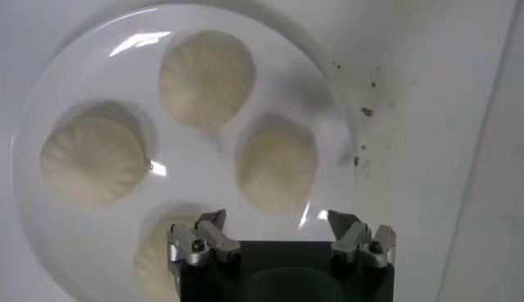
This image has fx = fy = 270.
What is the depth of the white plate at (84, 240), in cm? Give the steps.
Actual size ≈ 30.4 cm
Edge pixels: (15, 194), (330, 94)
Size in pixels = √((330 − 15)² + (194 − 94)²) = 330 px
Distance = focal length × actual size ÷ size in pixels = 270 × 30.4 ÷ 330 = 24.9 cm
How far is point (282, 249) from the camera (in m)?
0.16
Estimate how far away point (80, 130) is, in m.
0.23
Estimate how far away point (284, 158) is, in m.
0.28
